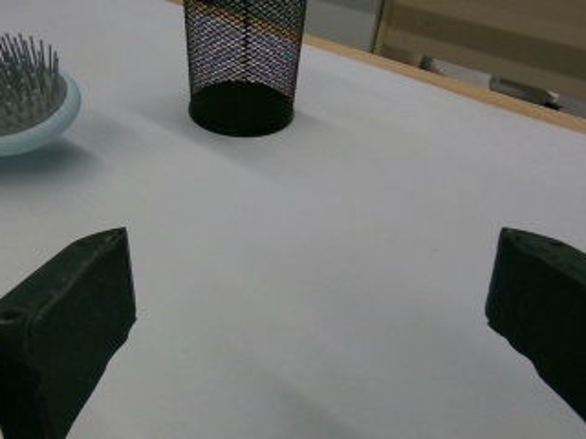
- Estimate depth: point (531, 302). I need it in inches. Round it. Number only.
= 3
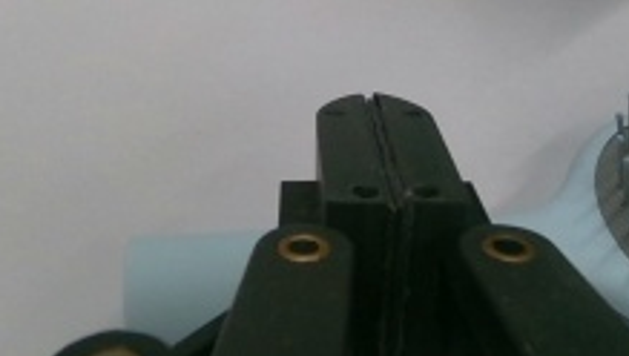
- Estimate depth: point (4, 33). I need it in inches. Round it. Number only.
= 9
